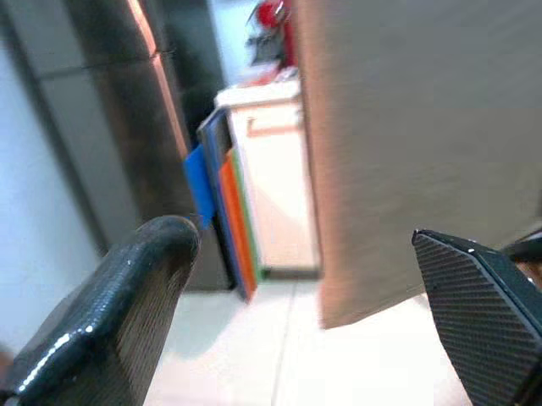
[request] does the spot at pixel (263, 73) sit further than 47 centimetres away from the lens
[reply] Yes.
[request] How far is it from the spot at pixel (91, 82) over to the spot at pixel (248, 175)? A rough figure will do.
[reply] Straight line: 53 centimetres.
[request] Is the camera more than 200 centimetres away from the spot at pixel (248, 175)?
[reply] No.
[request] farther from camera: the spot at pixel (144, 287) than the spot at pixel (91, 82)?
[reply] No.
